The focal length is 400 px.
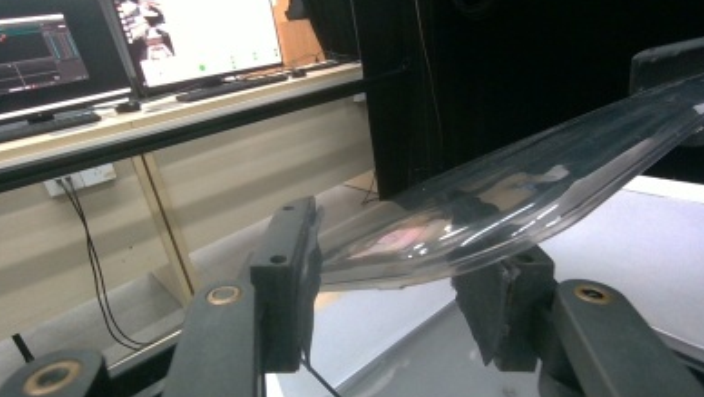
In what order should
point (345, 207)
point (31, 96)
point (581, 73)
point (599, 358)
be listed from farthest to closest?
point (345, 207) > point (31, 96) > point (581, 73) > point (599, 358)

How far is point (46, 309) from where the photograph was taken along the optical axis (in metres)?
1.122

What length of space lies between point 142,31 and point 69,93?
1.081 feet

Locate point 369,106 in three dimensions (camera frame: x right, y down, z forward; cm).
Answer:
(5.8, -31.4, 134.8)

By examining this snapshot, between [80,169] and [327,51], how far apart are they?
1.525 metres

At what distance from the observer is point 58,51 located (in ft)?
4.225

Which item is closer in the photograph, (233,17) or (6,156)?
(6,156)

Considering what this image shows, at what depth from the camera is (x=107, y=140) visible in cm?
86.8

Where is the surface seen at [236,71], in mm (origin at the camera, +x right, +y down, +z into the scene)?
(-480, -528, 1639)

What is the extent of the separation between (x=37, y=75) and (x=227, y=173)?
0.673 meters

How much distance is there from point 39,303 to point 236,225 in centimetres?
63.5

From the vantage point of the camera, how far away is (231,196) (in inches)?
57.19

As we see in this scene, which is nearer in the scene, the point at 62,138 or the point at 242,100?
the point at 62,138

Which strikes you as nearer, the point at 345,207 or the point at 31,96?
the point at 31,96

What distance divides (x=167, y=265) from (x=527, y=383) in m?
1.368

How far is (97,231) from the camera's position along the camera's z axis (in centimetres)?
116.1

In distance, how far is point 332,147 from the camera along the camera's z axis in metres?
1.700

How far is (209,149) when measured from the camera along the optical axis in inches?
53.58

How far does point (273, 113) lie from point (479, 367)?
3.081ft

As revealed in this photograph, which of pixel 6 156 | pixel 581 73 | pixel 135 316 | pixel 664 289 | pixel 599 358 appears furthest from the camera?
pixel 135 316

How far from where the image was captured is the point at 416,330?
297 millimetres

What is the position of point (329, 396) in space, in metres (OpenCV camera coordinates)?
(-0.015, 0.129, 0.254)

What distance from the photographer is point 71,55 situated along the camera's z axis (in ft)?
4.296
